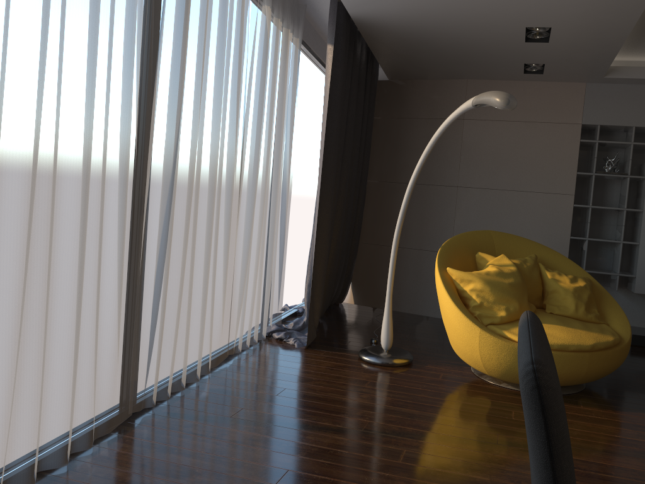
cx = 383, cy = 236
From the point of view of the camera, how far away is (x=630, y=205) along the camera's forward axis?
5702 millimetres

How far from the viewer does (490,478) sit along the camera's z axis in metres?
2.36

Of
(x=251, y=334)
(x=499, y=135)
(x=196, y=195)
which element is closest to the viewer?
(x=196, y=195)

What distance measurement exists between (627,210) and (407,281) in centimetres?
234

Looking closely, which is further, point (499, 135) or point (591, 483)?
point (499, 135)

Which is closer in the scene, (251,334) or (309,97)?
(251,334)

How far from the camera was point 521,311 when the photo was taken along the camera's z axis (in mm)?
3702

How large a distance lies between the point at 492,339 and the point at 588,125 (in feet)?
9.99

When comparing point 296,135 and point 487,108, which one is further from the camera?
point 487,108

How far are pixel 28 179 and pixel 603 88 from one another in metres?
5.02

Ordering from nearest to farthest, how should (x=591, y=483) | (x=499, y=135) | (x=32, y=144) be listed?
(x=32, y=144) → (x=591, y=483) → (x=499, y=135)

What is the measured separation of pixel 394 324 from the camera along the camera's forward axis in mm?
5358

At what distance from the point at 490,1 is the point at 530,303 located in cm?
205

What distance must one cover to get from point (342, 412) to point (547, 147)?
12.0 ft

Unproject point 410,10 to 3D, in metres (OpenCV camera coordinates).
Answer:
(0.19, -1.58, 3.88)

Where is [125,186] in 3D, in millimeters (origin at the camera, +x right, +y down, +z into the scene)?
(-1087, -211, 2330)

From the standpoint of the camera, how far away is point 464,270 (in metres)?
4.09

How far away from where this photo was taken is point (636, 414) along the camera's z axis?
3337mm

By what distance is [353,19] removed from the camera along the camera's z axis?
4.16 meters

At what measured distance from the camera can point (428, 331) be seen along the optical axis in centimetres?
515

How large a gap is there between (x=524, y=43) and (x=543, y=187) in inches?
64.5

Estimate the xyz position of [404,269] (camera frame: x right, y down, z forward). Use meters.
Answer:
(0.23, 0.36, 6.00)

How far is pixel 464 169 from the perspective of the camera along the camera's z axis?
18.8ft
